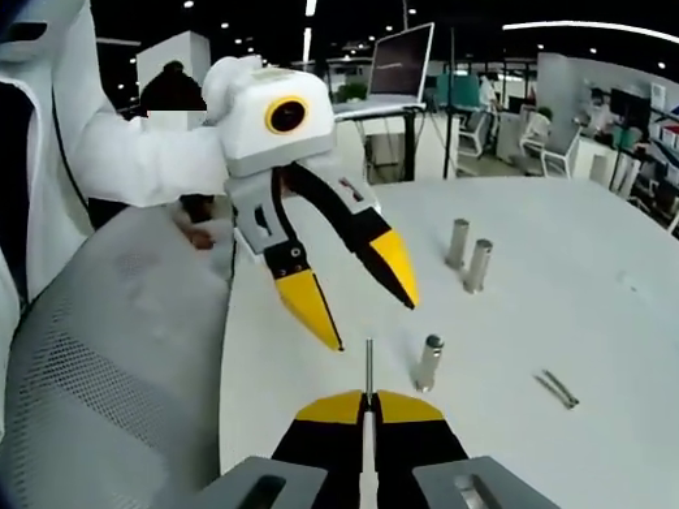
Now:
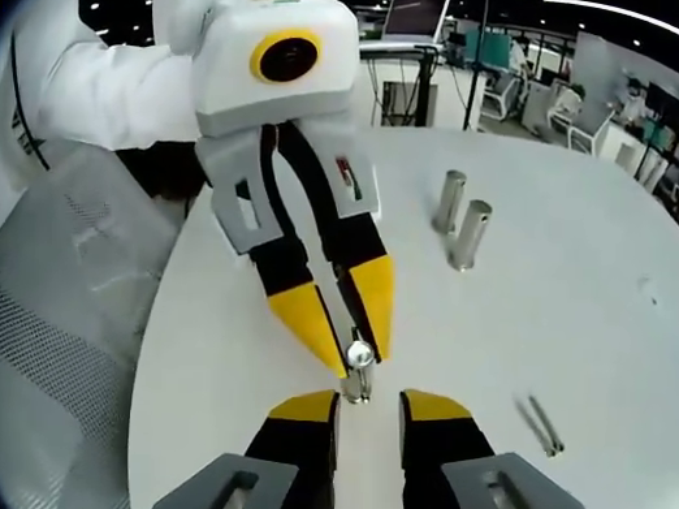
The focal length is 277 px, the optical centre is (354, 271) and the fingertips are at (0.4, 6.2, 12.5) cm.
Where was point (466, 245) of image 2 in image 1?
[475, 274]
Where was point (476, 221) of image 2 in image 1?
[482, 255]
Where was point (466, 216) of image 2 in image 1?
[474, 253]
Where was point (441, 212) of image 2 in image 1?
[452, 253]
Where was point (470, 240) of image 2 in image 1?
[478, 270]
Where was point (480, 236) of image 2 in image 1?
[486, 265]
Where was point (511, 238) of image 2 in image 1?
[512, 264]
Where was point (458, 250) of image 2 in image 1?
[470, 279]
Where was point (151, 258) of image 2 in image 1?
[209, 310]
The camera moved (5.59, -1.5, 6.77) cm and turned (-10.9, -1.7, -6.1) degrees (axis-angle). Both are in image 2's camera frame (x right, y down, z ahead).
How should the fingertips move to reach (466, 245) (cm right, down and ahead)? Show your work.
Same point in image 1: (475, 274)
Lens distortion: too large to triangulate
Depth by eye ≈ 21.7 cm
Right of the camera ≈ 9.4 cm
Down from the camera ≈ -2.2 cm
From the fingertips = (right, down, depth) − fingertips = (9.4, -2.2, 21.7) − (0.4, 6.2, 12.5) = (9.0, -8.4, 9.2) cm
Would closing now pinch that exact spot? no
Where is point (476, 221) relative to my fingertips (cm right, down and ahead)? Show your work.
Same point in image 1: (482, 255)
Lens distortion: too large to triangulate
Depth by eye ≈ 19.8 cm
Right of the camera ≈ 9.5 cm
Down from the camera ≈ -3.8 cm
From the fingertips = (right, down, depth) − fingertips = (9.5, -3.8, 19.8) − (0.4, 6.2, 12.5) = (9.1, -10.0, 7.3) cm
Would closing now pinch that exact spot? no
